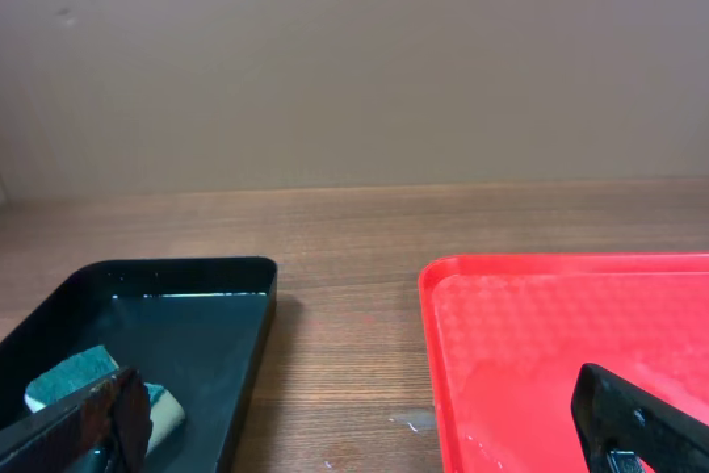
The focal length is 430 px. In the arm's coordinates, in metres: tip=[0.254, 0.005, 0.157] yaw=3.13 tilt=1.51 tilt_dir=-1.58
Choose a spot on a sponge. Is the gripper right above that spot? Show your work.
Sponge: pixel (88, 365)
Where the gripper would land: below the image
Gap right in the image ≈ -0.192 m
Gap up in the image ≈ 0.141 m
Image right, in the arm's axes = (cos(yaw), sin(yaw)) = (cos(3.13), sin(3.13)) = (-1.000, 0.012)
Image up, in the arm's axes = (-sin(yaw), cos(yaw)) = (-0.012, -1.000)
Move = gap right · image right + gap up · image up = -0.192 · (-1.000, 0.012) + 0.141 · (-0.012, -1.000) = (0.190, -0.143) m
New position = tip + move = (0.254, 0.005) + (0.190, -0.143) = (0.444, -0.138) m
Distance to move = √(0.190² + (-0.143)²) = 0.238 m
Lined up (within 0.02 m)? 0.238 ≥ 0.02, so no
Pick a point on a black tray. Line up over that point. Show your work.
Black tray: pixel (175, 313)
Where the gripper would land: below the image
Gap right in the image ≈ -0.173 m
Gap up in the image ≈ 0.230 m
Image right, in the arm's axes = (cos(yaw), sin(yaw)) = (cos(3.13), sin(3.13)) = (-1.000, 0.012)
Image up, in the arm's axes = (-sin(yaw), cos(yaw)) = (-0.012, -1.000)
Move = gap right · image right + gap up · image up = -0.173 · (-1.000, 0.012) + 0.230 · (-0.012, -1.000) = (0.170, -0.232) m
New position = tip + move = (0.254, 0.005) + (0.170, -0.232) = (0.424, -0.227) m
Distance to move = √(0.170² + (-0.232)²) = 0.288 m
Already lined up (within 0.02 m)? 0.288 ≥ 0.02, so no
